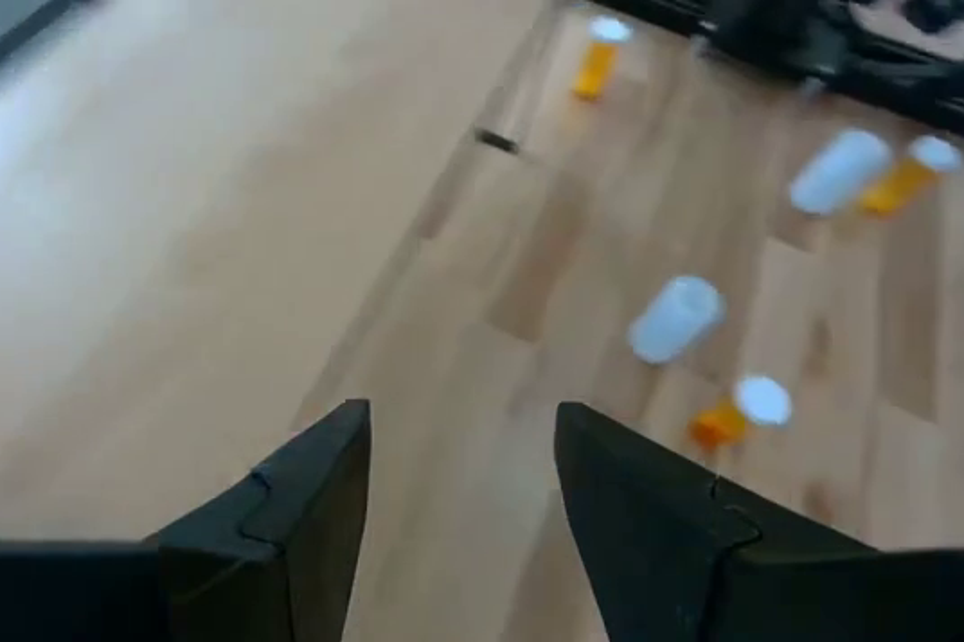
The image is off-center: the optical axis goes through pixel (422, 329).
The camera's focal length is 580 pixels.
Prompt: What move, in millimeters along the camera axes (x forward, y left, z up), would bring the gripper's fingertips exactly to the white bottle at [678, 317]?
Response: (233, -142, 26)

